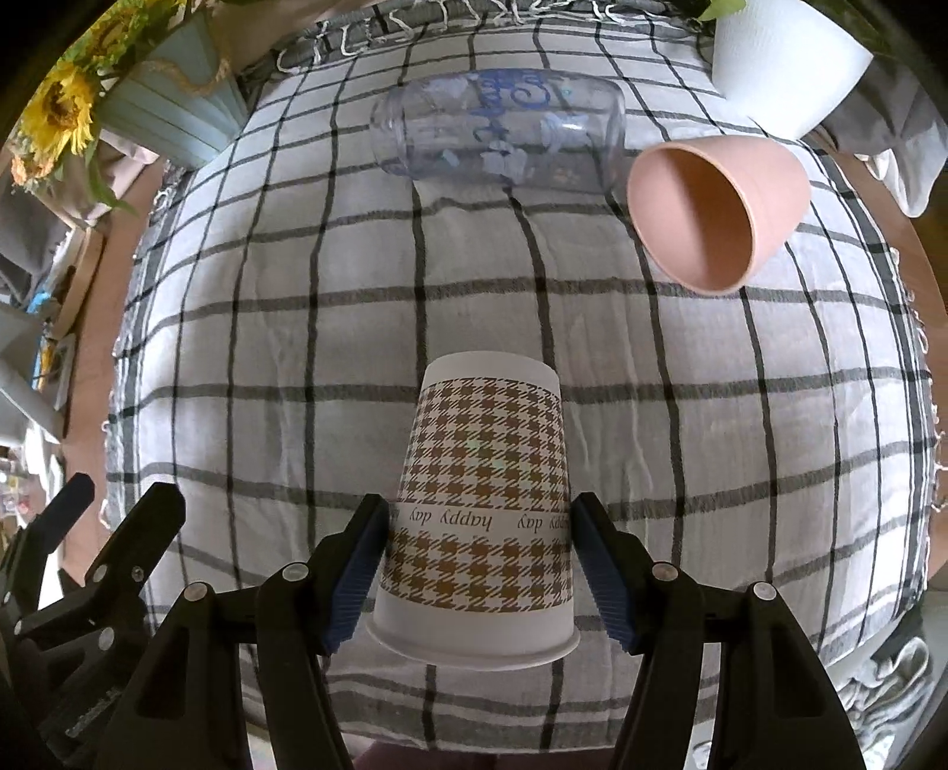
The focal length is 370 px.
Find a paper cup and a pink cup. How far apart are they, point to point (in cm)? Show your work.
Paper cup: at (475, 589), depth: about 8.6 cm
Pink cup: at (679, 199), depth: about 14.6 cm
Offset in the image plane: about 18.7 cm
Depth offset = 14.6 - 8.6 = 6.0 cm
Distance = sqrt(offset in the image plane^2 + depth offset^2) = sqrt(18.7^2 + 6.0^2) = 19.6 cm
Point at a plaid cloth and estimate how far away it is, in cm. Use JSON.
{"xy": [755, 431], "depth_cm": 14.4}
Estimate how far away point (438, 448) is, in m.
0.107
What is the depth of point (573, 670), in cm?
13.6
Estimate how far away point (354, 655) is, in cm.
14.9
